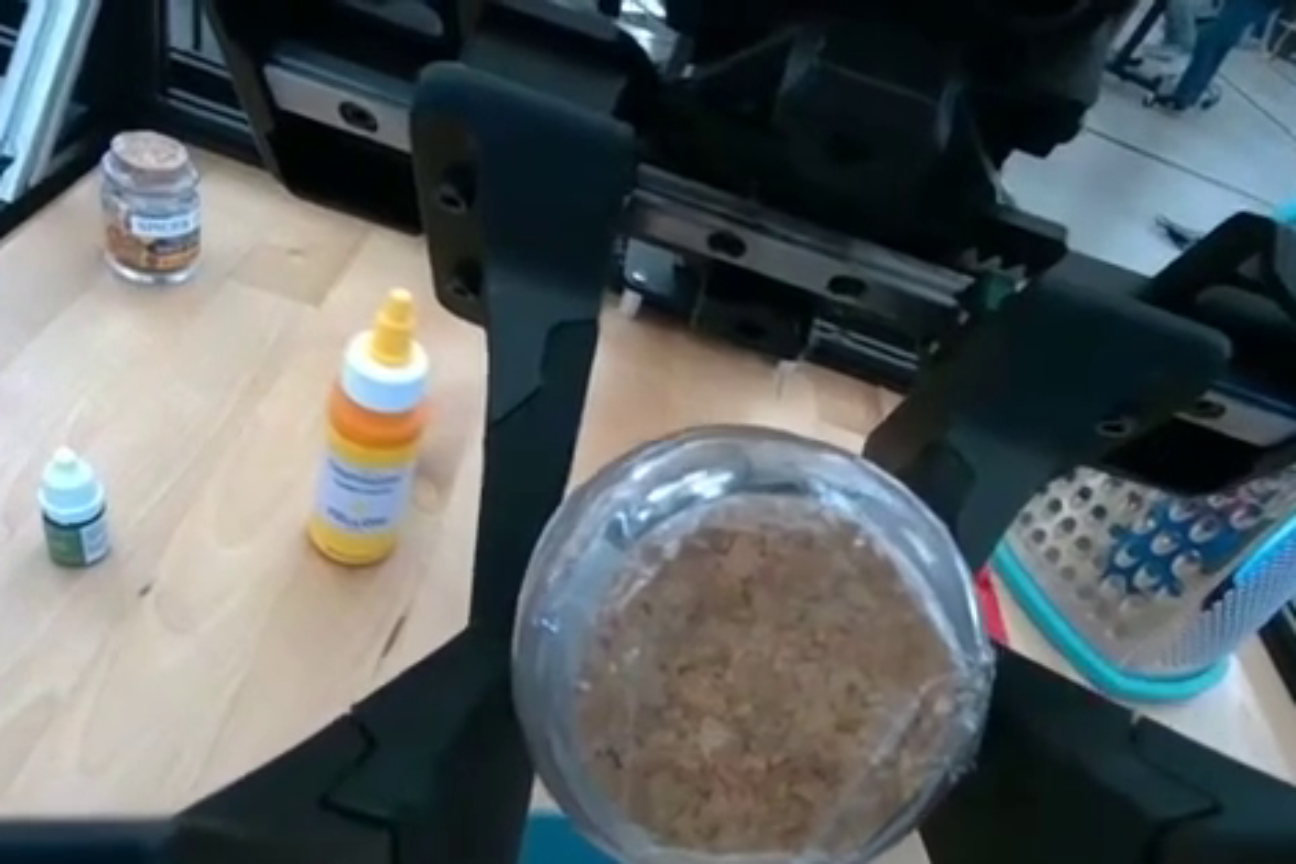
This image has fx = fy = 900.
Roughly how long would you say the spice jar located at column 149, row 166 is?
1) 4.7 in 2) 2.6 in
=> 2) 2.6 in
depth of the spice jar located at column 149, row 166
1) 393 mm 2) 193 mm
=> 1) 393 mm
